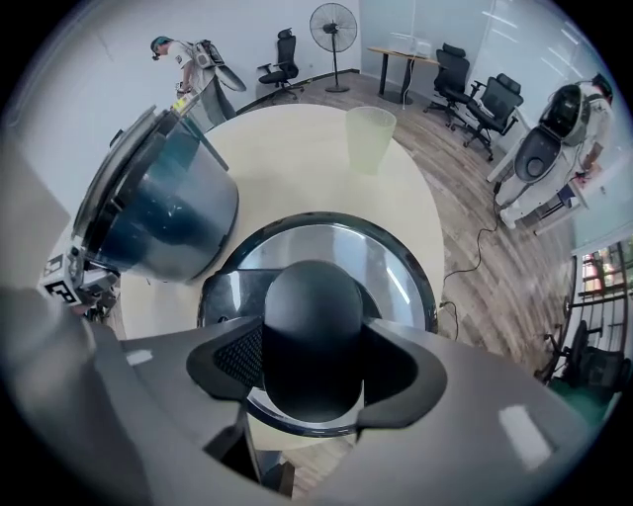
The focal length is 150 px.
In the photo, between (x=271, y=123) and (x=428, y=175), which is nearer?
(x=271, y=123)

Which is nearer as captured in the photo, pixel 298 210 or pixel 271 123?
pixel 298 210

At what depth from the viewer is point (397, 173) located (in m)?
0.25

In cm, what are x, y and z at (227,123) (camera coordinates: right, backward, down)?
(-36.6, -46.5, -52.7)

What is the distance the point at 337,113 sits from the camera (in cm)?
34.9

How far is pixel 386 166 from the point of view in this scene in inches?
10.26

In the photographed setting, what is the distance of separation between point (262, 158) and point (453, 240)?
4.423ft

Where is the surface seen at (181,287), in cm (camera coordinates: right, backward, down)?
(-27.1, -23.8, 8.0)

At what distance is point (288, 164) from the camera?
29.7 cm

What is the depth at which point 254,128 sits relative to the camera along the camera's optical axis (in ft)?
1.28

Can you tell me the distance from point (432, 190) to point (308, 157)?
1.32 metres

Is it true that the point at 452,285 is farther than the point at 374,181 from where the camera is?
Yes

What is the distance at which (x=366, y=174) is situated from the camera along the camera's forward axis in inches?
10.23

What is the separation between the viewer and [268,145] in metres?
0.34

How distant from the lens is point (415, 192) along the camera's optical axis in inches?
9.22

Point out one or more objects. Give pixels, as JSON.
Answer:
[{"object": "lid", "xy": [341, 244]}]

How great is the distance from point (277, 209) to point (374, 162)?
19.4cm

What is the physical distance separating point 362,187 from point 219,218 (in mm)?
254
